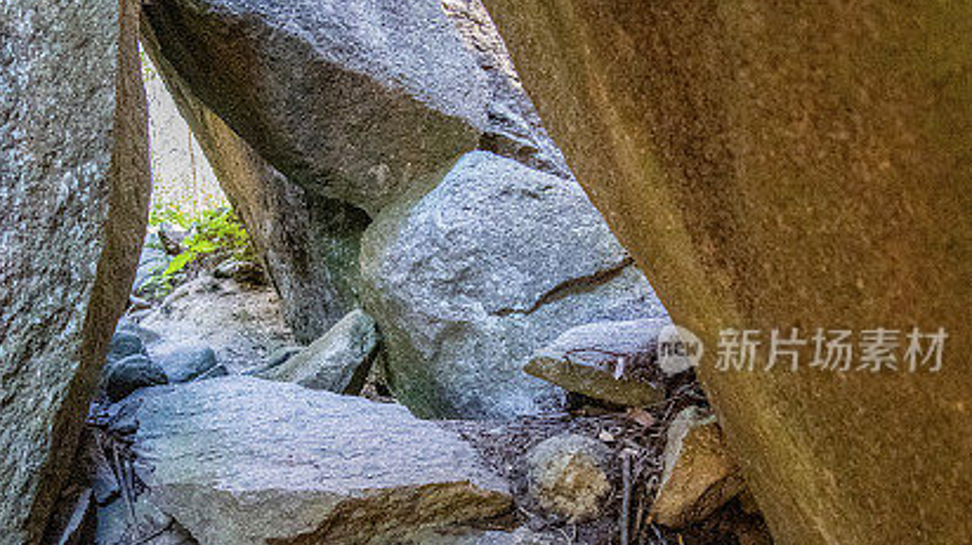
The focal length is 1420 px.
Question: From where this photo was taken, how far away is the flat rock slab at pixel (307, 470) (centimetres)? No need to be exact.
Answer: 277 cm.

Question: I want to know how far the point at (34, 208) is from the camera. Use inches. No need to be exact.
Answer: 99 in.

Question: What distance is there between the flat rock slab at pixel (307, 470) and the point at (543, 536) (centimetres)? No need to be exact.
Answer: 48 cm.

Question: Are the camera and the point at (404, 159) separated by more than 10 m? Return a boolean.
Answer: False

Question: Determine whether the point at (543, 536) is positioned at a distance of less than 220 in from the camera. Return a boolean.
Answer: True

